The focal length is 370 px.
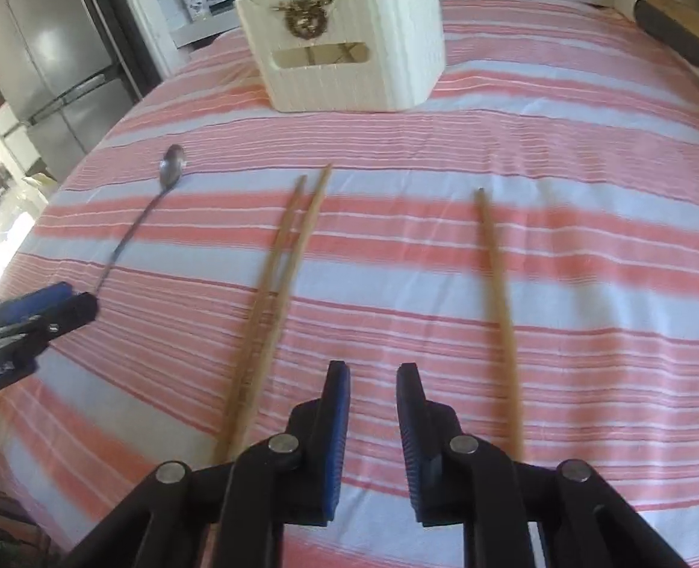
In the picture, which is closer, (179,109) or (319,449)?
(319,449)

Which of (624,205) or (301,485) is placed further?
(624,205)

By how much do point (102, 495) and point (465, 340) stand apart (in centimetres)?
20.9

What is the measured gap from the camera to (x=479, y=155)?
9.16 inches

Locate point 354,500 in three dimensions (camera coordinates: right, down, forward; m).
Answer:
(0.001, 0.086, 0.129)

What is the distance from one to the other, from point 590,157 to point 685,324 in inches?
5.36

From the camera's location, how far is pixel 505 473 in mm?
66

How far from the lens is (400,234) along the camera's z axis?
20.6 centimetres

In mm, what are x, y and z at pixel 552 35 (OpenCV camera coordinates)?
(258, -321, 345)

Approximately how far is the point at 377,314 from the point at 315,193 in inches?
4.17

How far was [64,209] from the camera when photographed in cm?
35.8

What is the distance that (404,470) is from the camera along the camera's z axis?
0.133 metres

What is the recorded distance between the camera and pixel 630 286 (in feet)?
0.494

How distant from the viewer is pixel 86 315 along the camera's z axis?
0.586 ft

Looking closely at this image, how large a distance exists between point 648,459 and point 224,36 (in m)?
0.937

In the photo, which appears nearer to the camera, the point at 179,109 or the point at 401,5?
the point at 401,5

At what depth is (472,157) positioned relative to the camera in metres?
0.233

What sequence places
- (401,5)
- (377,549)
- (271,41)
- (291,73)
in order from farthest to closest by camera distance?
(291,73) > (271,41) > (401,5) > (377,549)

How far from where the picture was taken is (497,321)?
162 millimetres

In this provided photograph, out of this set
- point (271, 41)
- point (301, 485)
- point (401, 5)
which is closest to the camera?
point (301, 485)

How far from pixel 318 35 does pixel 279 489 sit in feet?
0.978

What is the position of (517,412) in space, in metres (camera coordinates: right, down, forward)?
(0.069, 0.054, 0.135)

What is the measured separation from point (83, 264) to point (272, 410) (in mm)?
243
